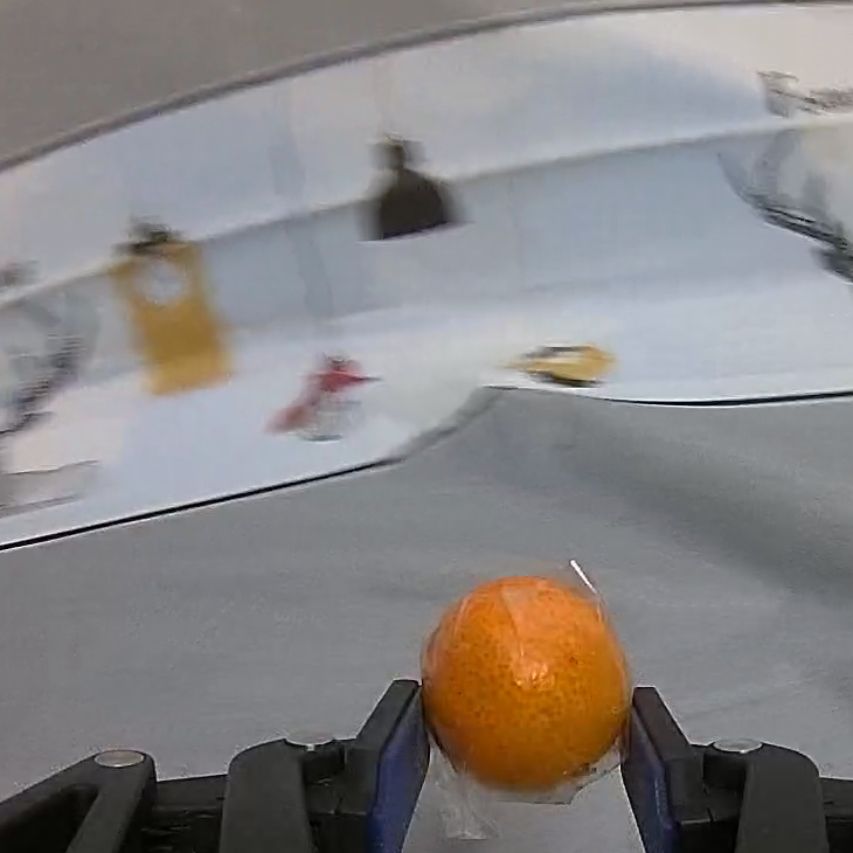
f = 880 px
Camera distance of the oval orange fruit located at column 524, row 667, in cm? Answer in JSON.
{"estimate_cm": 11.9}
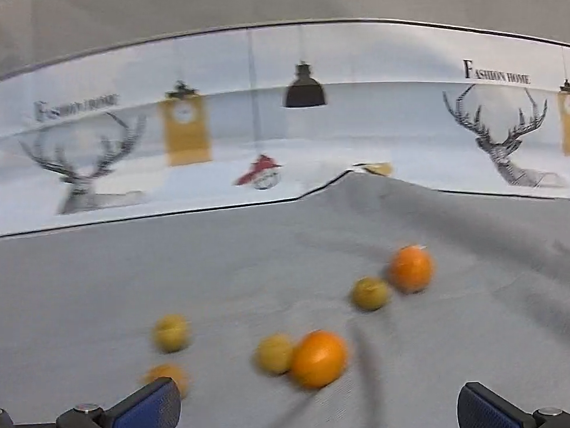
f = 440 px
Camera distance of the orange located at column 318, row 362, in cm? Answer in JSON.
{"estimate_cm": 26.9}
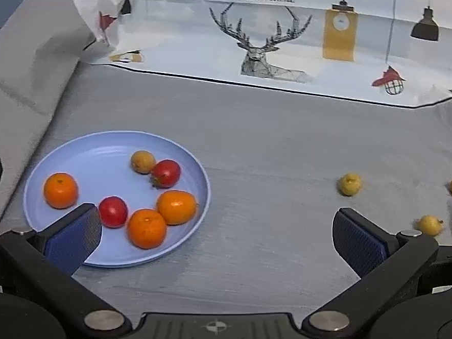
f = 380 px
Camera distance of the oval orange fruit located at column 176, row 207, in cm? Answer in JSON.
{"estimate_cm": 35.3}
